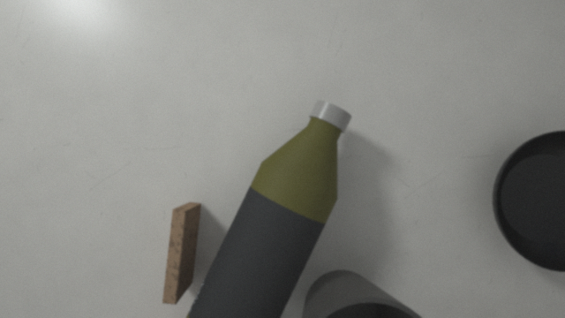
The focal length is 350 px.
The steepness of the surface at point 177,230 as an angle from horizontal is 0 degrees.
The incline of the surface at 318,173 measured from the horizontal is 31 degrees.
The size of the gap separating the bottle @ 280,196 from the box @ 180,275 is 0.9 cm.
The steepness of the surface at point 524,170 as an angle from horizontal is 0 degrees.
